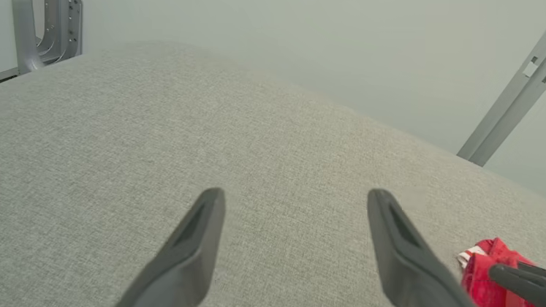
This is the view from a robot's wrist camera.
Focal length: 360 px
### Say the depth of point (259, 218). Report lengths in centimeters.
25.0 cm.

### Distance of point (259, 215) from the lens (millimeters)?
253 mm.

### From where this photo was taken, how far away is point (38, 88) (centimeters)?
30.5 cm.

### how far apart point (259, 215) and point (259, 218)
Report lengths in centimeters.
0.3 cm.

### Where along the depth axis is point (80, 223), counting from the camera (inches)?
8.2 in.

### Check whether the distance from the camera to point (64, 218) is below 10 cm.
Nope.

